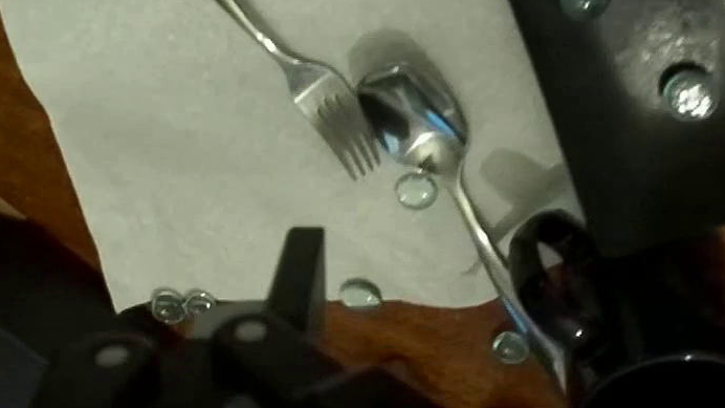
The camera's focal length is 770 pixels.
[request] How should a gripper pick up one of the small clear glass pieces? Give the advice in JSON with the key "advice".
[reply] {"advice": "Grip it gently by its sides, since it is smooth and could slip out of the jaws."}
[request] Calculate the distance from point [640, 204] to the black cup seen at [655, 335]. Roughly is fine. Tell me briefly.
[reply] Close to 2 inches.
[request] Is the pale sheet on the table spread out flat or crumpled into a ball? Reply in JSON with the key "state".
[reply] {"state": "spread out flat"}
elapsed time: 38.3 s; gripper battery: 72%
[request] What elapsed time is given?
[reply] The elapsed time given is 38.3 s.
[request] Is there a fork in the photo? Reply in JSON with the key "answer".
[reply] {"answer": "yes"}
